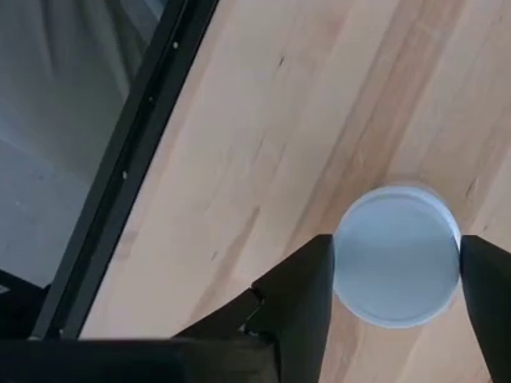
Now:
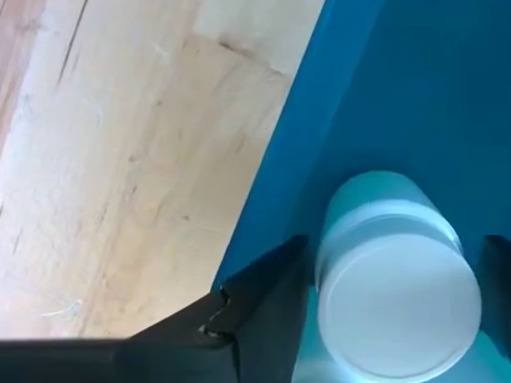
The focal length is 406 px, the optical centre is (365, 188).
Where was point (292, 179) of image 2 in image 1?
out of view
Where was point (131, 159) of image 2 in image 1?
out of view
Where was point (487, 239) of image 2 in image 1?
on the gripper
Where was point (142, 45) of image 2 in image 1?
out of view
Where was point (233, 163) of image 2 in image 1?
out of view
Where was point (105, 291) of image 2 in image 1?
out of view
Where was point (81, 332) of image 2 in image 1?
out of view
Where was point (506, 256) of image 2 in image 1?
on the gripper
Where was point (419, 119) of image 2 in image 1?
out of view
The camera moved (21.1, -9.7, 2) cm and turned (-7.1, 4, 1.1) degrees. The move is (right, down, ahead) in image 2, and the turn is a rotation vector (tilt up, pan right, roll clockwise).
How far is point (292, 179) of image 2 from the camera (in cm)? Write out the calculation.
In image 1: out of view, so can't triangulate
Estimated depth ≈ 14.9 cm
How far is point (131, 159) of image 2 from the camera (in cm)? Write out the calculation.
In image 1: out of view, so can't triangulate
Estimated depth ≈ 14.5 cm
